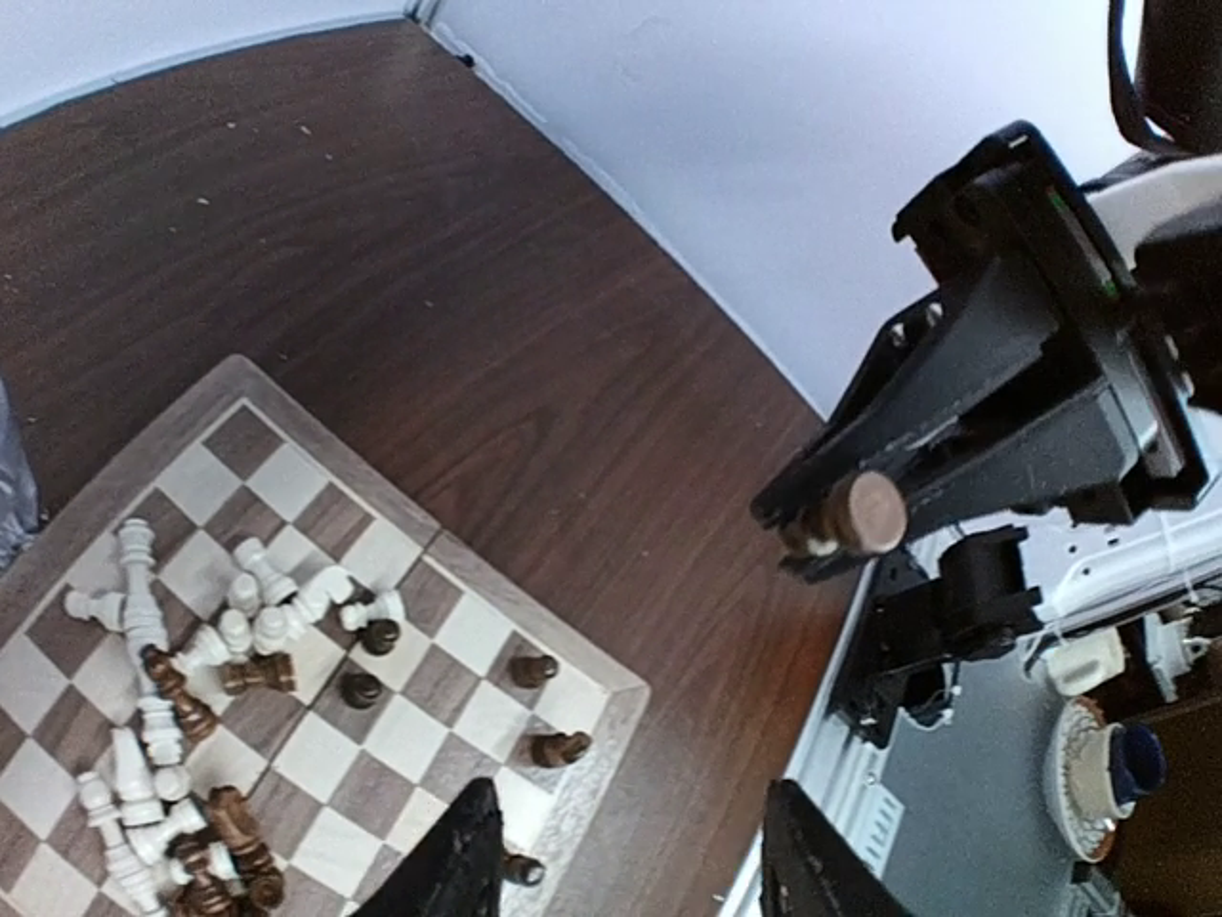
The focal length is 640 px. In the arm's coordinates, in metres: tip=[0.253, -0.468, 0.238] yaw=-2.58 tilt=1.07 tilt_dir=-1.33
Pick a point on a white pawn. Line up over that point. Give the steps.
White pawn: pixel (277, 587)
Where the gripper would land: (400, 813)
Gap right in the image ≈ -0.068 m
Gap up in the image ≈ 0.083 m
Image right, in the arm's axes = (cos(yaw), sin(yaw)) = (cos(-2.58), sin(-2.58)) = (-0.846, -0.533)
Image up, in the arm's axes = (-sin(yaw), cos(yaw)) = (0.533, -0.846)
Move = gap right × image right + gap up × image up = -0.068 × (-0.846, -0.533) + 0.083 × (0.533, -0.846) = (0.102, -0.034) m
Target = tip + move = (0.253, -0.468) + (0.102, -0.034) = (0.355, -0.502) m
Distance to move = √(0.102² + (-0.034)²) = 0.108 m
Lined up to begin with (within 0.02 m)? 0.108 ≥ 0.02, so no
